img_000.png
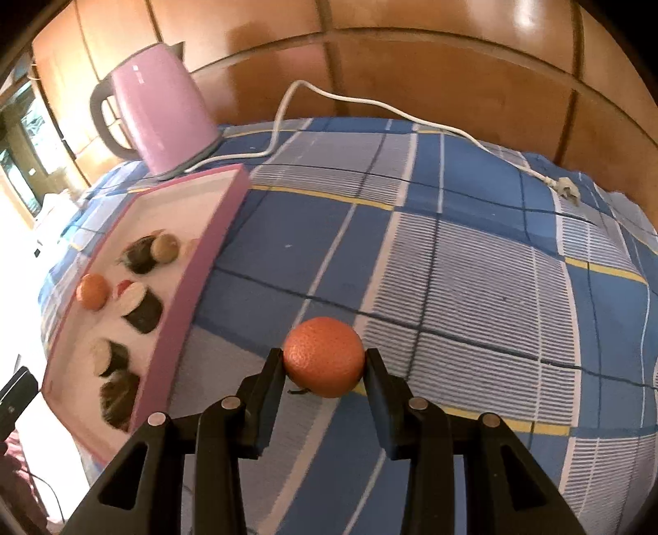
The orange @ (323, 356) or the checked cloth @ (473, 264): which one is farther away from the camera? the checked cloth
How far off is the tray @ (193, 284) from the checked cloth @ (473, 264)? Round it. 21 cm
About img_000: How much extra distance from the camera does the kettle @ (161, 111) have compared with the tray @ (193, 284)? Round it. 8 cm
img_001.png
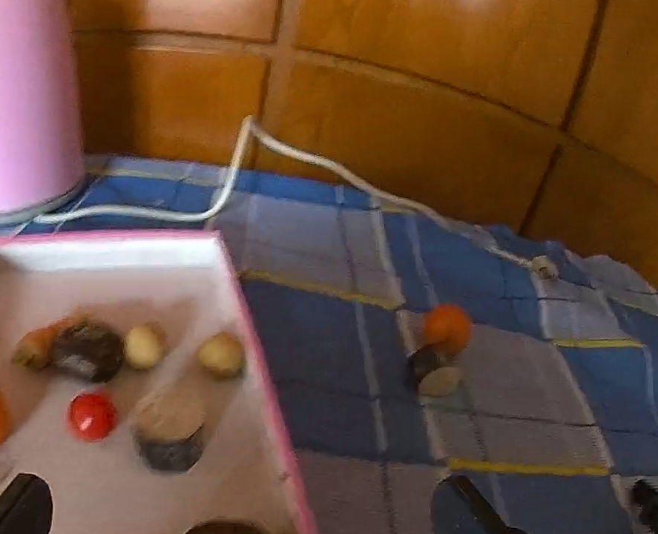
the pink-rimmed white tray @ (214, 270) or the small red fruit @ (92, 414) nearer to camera the small red fruit
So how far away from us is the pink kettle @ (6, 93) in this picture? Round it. 28 cm
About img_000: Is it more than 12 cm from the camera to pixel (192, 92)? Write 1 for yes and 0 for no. 1
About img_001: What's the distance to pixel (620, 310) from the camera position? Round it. 52 cm
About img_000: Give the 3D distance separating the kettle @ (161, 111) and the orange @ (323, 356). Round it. 40 cm
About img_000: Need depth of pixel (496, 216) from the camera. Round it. 19 cm
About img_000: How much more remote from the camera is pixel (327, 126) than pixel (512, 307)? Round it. 18 cm
